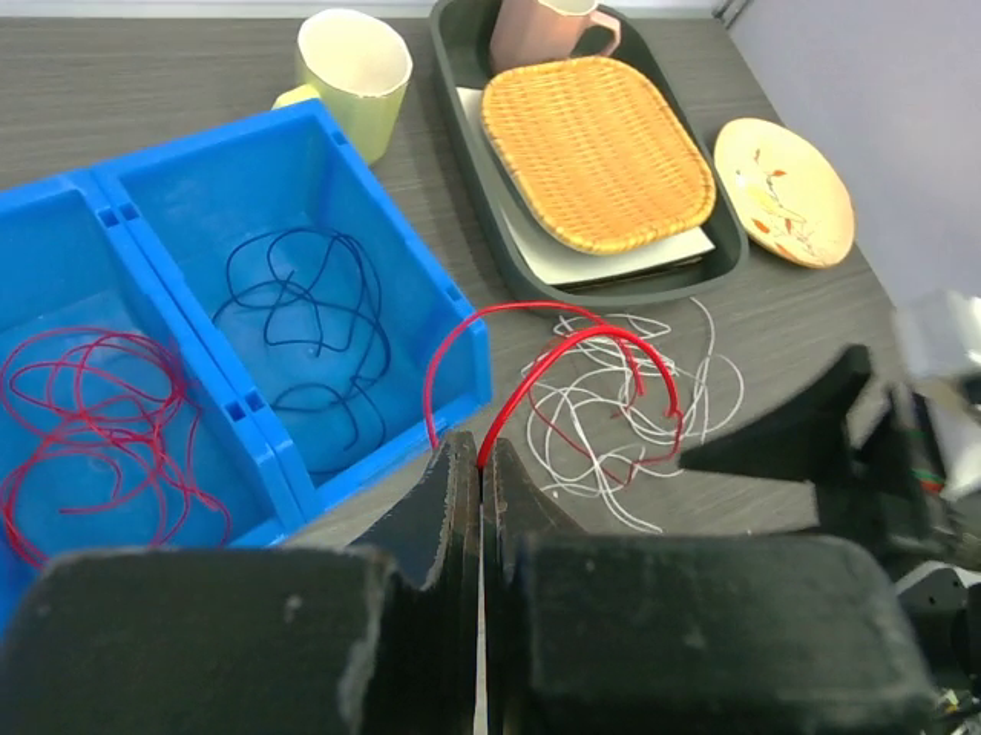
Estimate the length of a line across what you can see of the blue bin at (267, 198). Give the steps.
Physical size ≈ 14.7 cm
Opposite edges: (204, 344), (405, 220)
Size in the image = √((405 - 204)² + (344 - 220)²) = 236 px
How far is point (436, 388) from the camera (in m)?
0.46
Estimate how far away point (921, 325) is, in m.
0.24
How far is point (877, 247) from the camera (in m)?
0.74
